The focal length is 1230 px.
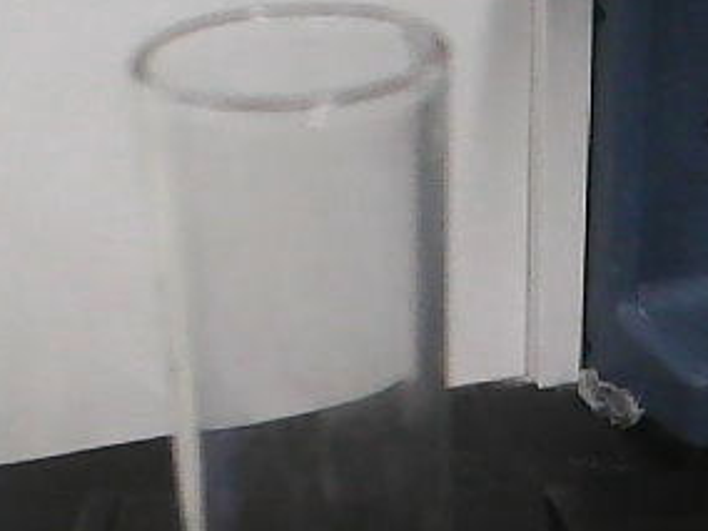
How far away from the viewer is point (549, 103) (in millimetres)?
597

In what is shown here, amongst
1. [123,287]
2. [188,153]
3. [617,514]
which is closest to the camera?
[188,153]

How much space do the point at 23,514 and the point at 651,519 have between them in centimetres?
28.2

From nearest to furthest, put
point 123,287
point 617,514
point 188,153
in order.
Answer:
point 188,153
point 617,514
point 123,287

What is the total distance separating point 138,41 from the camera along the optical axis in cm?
54.5

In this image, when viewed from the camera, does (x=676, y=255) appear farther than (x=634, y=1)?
Yes

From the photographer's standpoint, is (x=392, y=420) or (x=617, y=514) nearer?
(x=392, y=420)

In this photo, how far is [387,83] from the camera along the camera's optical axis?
0.087 meters

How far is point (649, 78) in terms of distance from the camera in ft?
1.910

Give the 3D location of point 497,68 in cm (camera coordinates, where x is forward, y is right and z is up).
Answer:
(59.4, 6.9, 9.4)

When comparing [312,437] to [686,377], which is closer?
[312,437]

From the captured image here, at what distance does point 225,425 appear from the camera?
8.8 centimetres

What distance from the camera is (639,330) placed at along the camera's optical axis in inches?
23.63

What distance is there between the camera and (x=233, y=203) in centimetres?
8.5

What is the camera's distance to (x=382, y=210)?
0.087 metres

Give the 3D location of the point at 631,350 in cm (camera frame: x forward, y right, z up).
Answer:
(60.3, 13.5, -4.1)

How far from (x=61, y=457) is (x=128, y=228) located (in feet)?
0.407

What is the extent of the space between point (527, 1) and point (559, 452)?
0.215m

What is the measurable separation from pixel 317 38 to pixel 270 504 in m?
0.034

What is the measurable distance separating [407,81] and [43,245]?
1.663ft

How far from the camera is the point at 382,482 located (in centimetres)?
9.1

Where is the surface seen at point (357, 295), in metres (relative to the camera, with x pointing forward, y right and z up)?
(0.087, 0.000, -0.002)
